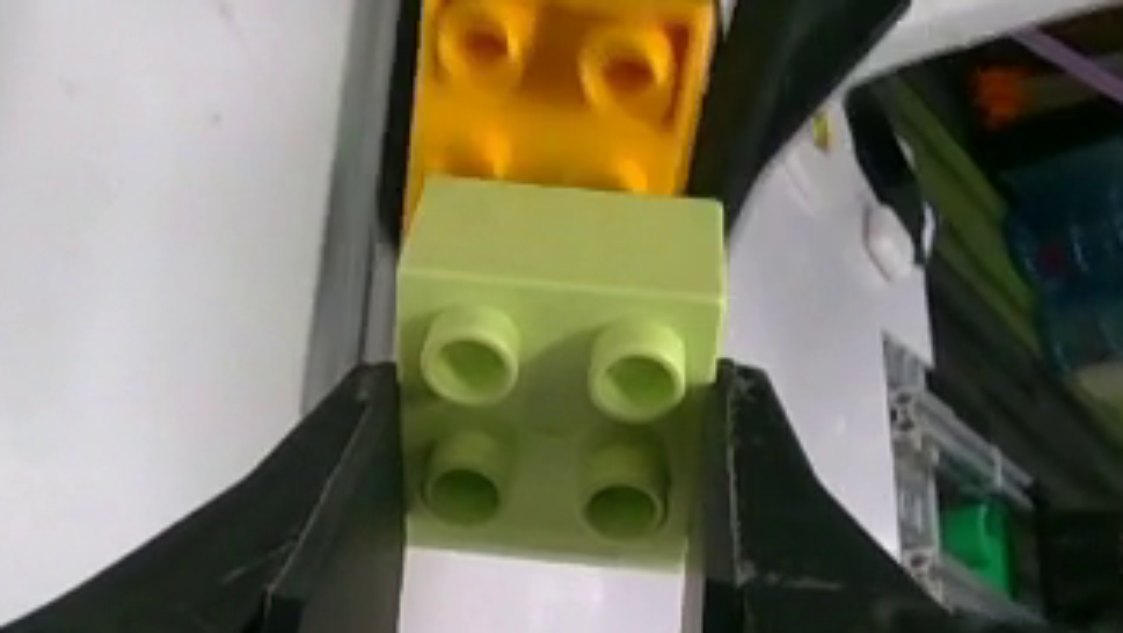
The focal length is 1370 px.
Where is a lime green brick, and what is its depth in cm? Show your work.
Pixel: (558, 314)
Endpoints: (397, 359), (709, 386)
Size in the image = sqrt((709 - 397)**2 + (386 - 359)**2) = 313 px
Physical size ~ 3.1 cm
Distance = focal length * physical size / size in the image = 1370 * 3.1 / 313 = 13.6 cm
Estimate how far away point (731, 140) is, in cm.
16.9
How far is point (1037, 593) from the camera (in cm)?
109.9
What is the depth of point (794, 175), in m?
0.960
